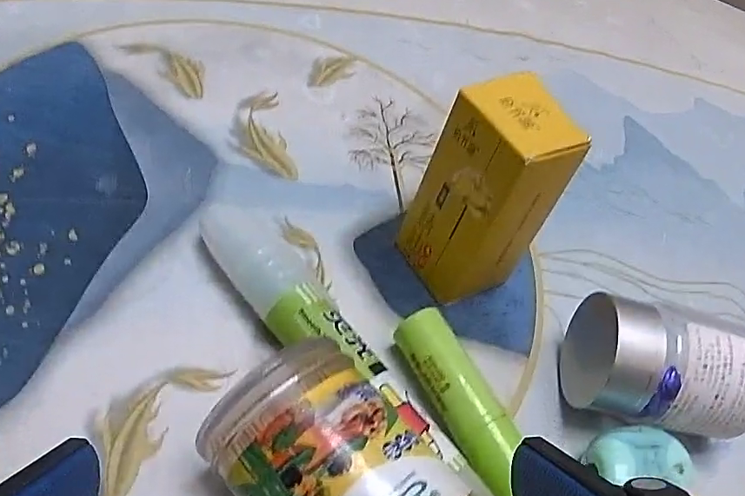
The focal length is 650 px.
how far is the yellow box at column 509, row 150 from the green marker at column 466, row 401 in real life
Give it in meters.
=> roughly 0.073 m
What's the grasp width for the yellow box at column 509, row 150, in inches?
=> Probably around 1.6 in.
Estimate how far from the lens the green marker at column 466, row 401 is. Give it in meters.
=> Estimated at 0.185 m.
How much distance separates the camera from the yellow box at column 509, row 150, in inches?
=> Roughly 6.7 in from the viewpoint.
